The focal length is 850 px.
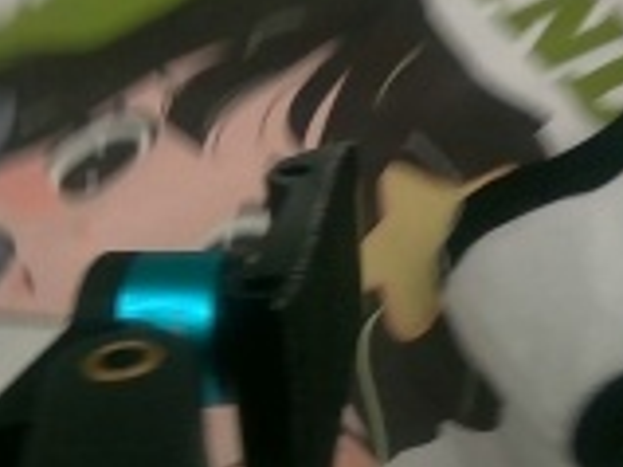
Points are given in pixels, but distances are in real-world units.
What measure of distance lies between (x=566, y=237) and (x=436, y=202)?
2.5 centimetres

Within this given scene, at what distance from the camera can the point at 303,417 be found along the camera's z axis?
0.080 meters

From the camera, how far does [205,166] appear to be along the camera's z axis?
176 millimetres

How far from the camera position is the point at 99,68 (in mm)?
202

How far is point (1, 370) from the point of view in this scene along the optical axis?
0.515 feet

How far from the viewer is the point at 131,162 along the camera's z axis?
0.181 meters

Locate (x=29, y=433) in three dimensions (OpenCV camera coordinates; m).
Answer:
(-0.020, 0.014, 0.065)

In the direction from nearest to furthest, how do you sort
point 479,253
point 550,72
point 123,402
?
1. point 123,402
2. point 479,253
3. point 550,72

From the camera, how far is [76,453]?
0.202 feet

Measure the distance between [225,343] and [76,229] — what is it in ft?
0.333

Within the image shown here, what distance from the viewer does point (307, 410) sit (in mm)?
81

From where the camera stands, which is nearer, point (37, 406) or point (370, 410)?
point (37, 406)

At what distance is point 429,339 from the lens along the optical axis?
14.1 cm

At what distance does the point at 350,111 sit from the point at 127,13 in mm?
69

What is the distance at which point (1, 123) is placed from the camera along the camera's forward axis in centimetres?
19.7

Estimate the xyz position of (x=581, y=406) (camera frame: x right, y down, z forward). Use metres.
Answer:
(0.042, 0.027, 0.128)

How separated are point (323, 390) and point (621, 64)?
0.376ft

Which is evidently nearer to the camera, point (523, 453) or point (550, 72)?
point (523, 453)

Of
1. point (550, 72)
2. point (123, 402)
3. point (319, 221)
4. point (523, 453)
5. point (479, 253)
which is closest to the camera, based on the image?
point (123, 402)

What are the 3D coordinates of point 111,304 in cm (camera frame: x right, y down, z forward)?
(-1.8, 0.6, 8.2)

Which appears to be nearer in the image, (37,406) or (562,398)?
(37,406)

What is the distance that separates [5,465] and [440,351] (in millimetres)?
83
